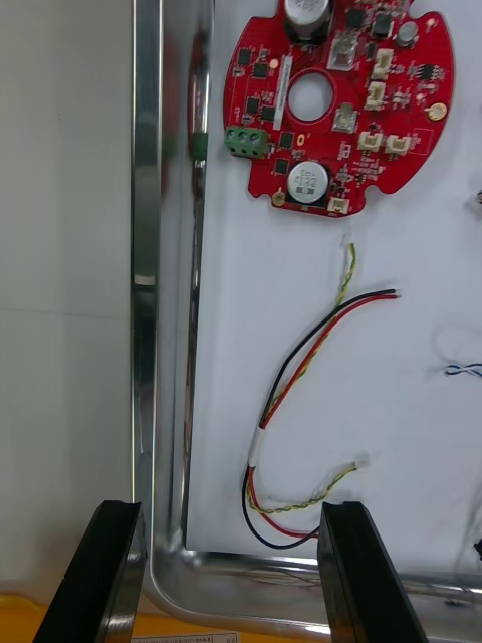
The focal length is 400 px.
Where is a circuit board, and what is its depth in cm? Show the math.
Position in the image: (335, 100)
Edges: (223, 109), (450, 109)
Size in the image = 450 − 223 = 227 px
Physical size ≈ 9.0 cm
Distance = focal length × physical size / size in the image = 400 × 9.0 / 227 = 15.9 cm
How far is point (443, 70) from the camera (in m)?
0.147
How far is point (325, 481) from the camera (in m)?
0.217
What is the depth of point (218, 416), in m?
0.211
